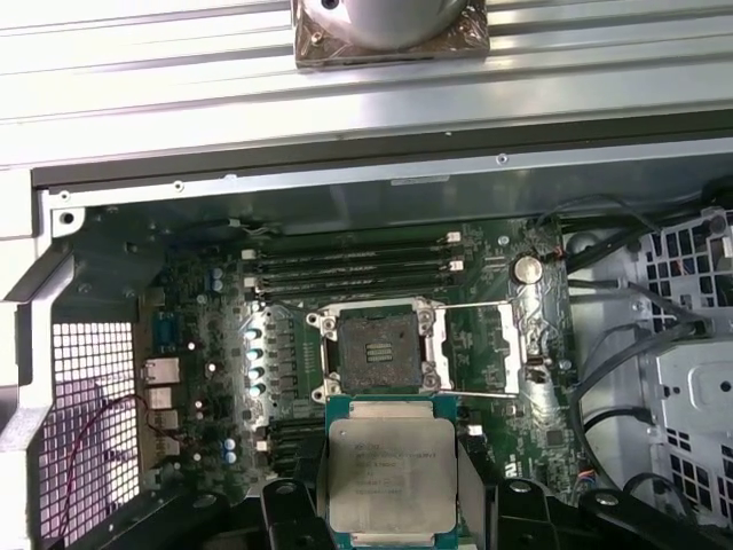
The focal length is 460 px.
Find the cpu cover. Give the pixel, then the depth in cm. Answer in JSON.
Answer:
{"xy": [487, 342], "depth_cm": 33.2}

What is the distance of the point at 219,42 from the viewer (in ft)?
1.25

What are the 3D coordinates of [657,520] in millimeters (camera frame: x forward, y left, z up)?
(97, -63, -52)

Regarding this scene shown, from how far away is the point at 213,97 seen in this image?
14.81 inches

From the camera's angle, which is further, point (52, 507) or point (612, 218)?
point (612, 218)

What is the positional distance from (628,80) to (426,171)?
278 millimetres

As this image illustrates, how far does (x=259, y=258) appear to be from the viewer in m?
0.33

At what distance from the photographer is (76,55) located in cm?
37.3

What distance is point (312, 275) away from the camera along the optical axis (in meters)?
0.34

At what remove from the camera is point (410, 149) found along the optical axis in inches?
7.55

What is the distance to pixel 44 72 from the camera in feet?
1.21

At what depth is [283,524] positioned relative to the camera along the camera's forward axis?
9.4cm

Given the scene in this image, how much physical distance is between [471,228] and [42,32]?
0.38 meters

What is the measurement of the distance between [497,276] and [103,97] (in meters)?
0.35

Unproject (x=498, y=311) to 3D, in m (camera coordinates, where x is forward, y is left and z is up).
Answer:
(0.334, -0.099, -0.023)

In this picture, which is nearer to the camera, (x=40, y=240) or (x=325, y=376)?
(x=40, y=240)

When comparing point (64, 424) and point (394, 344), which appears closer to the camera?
point (64, 424)

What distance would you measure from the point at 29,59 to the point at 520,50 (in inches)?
15.88
